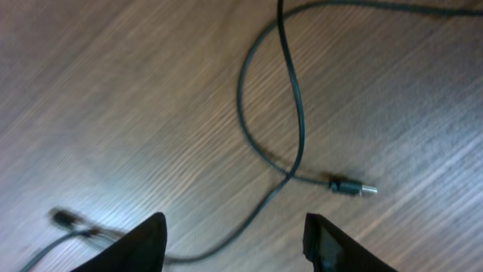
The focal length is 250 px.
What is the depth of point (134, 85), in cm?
20.0
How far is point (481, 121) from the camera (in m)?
0.180
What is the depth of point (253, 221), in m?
0.200
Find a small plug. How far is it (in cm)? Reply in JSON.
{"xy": [343, 185], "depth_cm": 18.5}
